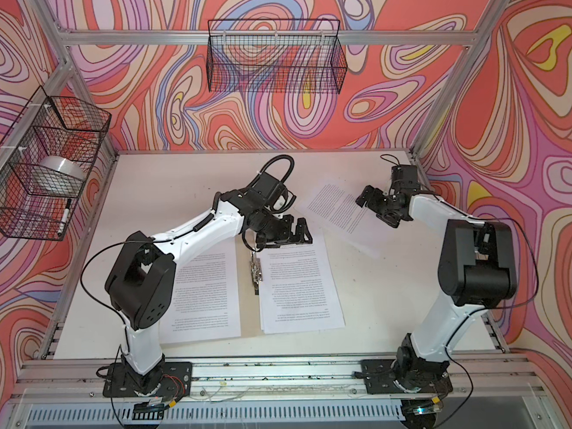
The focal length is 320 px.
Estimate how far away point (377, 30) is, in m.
0.936
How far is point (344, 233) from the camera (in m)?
1.018
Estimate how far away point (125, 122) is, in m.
1.163
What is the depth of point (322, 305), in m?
0.867
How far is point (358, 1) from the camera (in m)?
0.882
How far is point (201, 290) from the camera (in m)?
0.889
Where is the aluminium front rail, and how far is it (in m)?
(507, 376), 0.775 m
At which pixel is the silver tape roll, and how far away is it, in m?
(56, 175), 0.711 m
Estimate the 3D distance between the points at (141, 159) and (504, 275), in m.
1.137
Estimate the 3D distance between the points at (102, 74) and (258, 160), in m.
0.604
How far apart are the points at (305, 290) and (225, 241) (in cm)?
40.4
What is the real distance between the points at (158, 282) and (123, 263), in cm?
7.5
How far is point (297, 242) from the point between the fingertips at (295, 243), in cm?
10.0
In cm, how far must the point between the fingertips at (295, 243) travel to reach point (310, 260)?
13.6
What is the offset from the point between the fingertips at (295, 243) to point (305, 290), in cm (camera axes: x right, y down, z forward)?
3.6, 14.1, 5.0
